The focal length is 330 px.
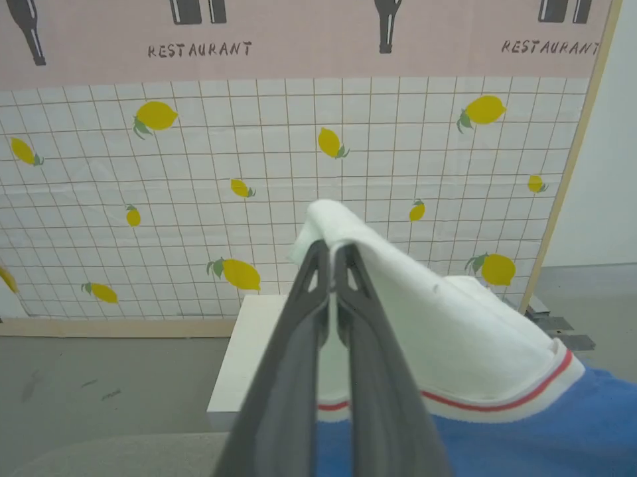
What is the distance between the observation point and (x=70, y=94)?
1.821ft

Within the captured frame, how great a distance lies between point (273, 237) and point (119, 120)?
0.365 meters

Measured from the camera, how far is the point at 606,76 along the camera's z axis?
70.7cm

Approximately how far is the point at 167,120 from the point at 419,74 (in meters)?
0.458

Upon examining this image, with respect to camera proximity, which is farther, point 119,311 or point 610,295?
point 610,295

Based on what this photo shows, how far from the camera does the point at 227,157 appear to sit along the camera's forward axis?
2.021 feet

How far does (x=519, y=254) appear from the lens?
725 millimetres

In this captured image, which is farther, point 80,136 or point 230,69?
point 80,136

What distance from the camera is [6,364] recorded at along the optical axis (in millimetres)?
811

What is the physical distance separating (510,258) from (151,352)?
904mm

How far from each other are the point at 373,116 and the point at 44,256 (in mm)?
798

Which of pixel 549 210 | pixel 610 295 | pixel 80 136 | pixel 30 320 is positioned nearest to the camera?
pixel 80 136

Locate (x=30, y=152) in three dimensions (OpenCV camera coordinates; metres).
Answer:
(-0.565, -0.168, 0.608)

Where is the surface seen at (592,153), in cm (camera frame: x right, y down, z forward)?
(69.9, -21.8, 79.6)

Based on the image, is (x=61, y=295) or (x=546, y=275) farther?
(x=546, y=275)

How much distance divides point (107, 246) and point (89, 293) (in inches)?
6.51

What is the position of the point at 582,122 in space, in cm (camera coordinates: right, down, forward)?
(49.7, -22.0, 58.6)

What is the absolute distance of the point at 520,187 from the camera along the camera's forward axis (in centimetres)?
64.6

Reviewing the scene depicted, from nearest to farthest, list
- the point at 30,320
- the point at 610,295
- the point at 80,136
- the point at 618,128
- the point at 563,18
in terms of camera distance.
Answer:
the point at 563,18
the point at 80,136
the point at 618,128
the point at 30,320
the point at 610,295

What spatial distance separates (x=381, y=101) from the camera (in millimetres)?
568

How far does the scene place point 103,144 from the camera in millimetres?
602

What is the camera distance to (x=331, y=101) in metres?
0.567

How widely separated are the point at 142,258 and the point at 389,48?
0.667 meters
